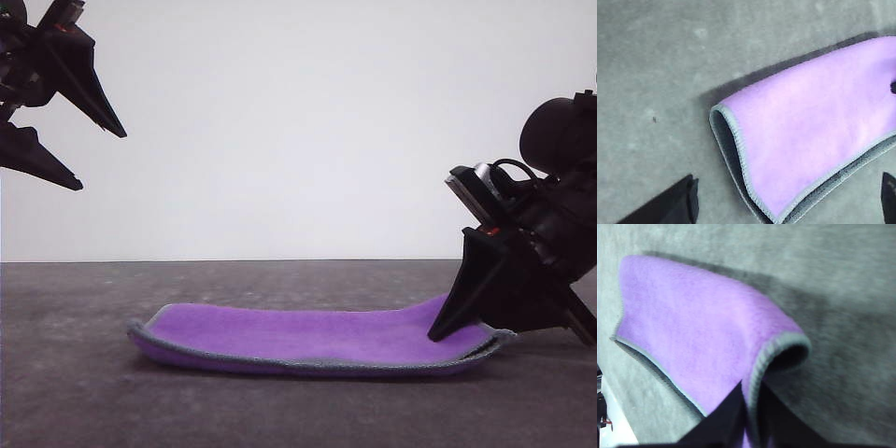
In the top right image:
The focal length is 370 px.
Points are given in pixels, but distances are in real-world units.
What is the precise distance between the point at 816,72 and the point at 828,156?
76 millimetres

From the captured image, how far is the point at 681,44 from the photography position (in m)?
0.27

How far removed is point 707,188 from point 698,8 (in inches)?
5.15

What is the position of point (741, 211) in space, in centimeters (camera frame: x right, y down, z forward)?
(-0.3, 7.7, 29.4)

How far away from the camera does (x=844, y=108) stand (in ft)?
1.12

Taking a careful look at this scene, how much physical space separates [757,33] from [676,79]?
0.08m

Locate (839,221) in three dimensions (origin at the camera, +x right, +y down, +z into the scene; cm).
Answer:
(8.9, 10.5, 35.6)

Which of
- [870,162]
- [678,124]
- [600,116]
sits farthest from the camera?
[870,162]

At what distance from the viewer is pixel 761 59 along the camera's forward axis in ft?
1.00

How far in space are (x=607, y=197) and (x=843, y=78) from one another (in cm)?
21.5

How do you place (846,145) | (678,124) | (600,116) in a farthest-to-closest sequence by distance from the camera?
(846,145), (678,124), (600,116)

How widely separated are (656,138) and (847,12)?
22.6 centimetres

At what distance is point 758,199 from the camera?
28.0cm

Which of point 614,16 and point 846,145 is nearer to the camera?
point 614,16

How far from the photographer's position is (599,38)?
0.24 m

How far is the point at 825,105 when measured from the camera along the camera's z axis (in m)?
0.33

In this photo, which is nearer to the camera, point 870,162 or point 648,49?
point 648,49

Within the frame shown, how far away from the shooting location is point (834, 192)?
35.2cm

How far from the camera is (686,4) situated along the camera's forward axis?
27.0 cm

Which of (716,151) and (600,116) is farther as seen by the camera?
(716,151)

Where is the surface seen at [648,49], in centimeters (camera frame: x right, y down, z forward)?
(-6.4, -4.2, 25.5)

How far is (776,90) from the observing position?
0.949 feet

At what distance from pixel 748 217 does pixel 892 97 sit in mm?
201
